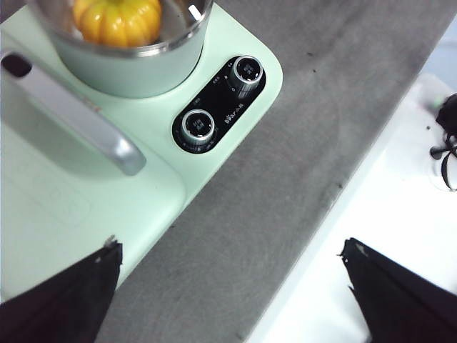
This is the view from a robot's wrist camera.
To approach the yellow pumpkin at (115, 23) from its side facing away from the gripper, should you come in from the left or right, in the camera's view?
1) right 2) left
2)
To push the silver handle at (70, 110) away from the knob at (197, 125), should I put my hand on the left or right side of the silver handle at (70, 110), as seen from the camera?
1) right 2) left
1)
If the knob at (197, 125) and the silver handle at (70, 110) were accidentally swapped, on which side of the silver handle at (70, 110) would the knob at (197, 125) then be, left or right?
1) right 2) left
2)
